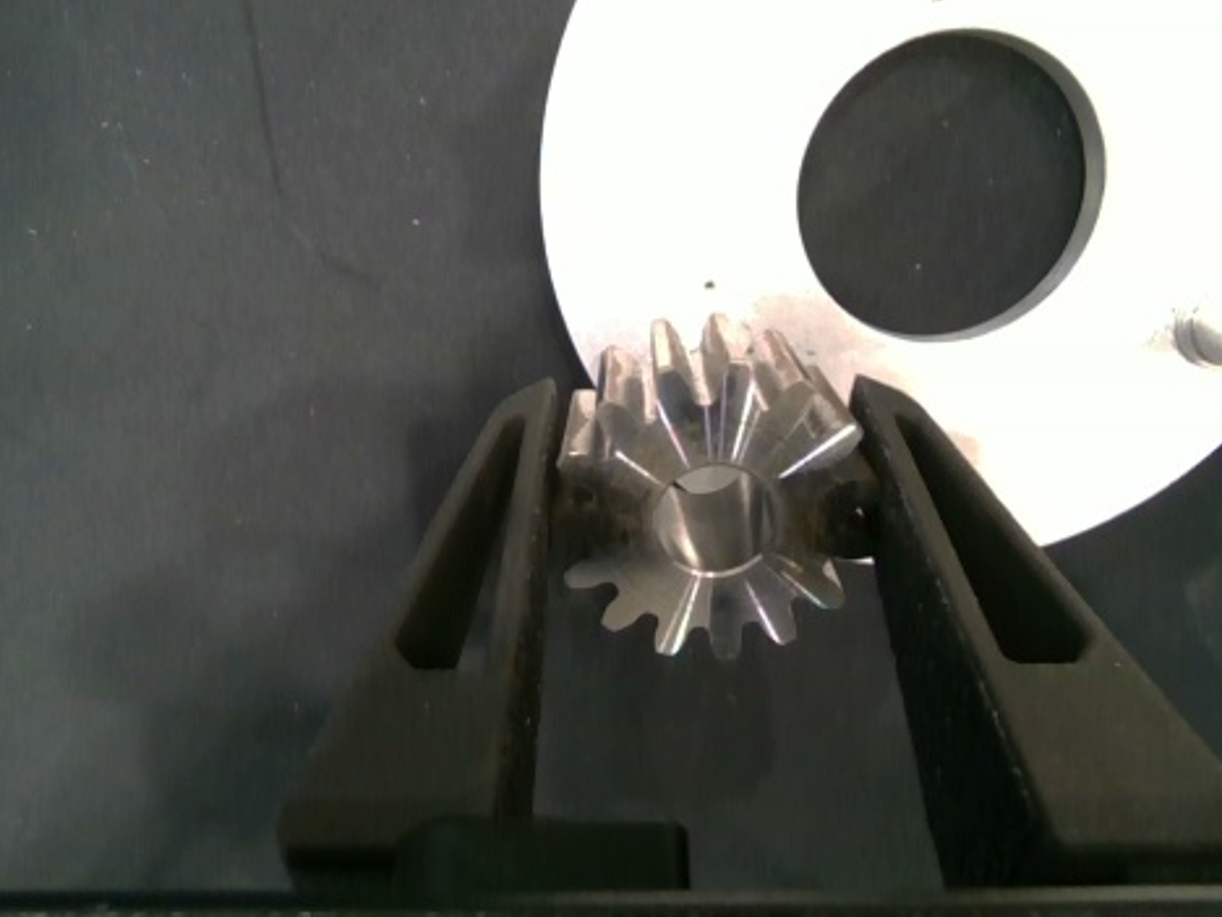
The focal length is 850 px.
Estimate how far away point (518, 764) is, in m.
0.07
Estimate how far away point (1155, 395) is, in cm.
14.8
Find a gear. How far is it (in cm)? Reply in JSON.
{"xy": [711, 432], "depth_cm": 10.6}
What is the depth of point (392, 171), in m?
0.15
